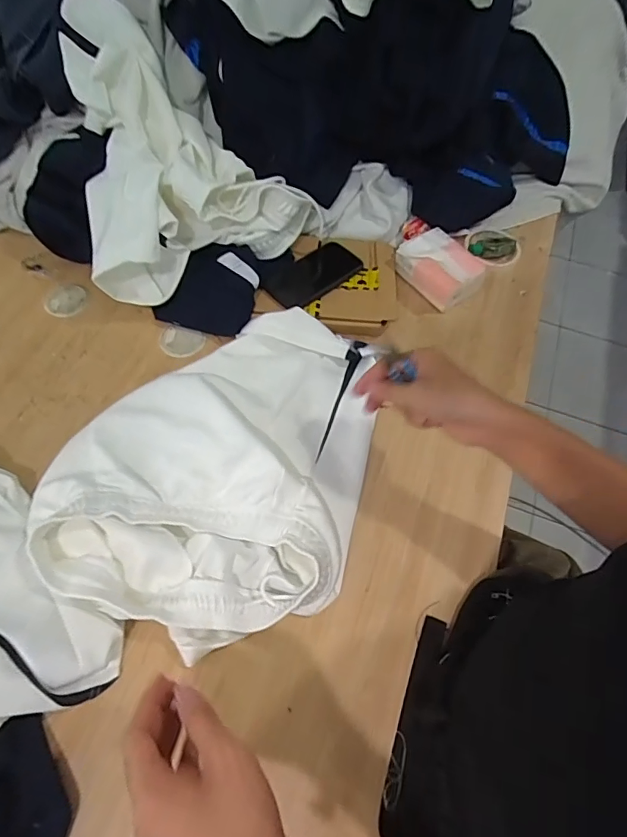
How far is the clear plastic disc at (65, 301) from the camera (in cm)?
73.5
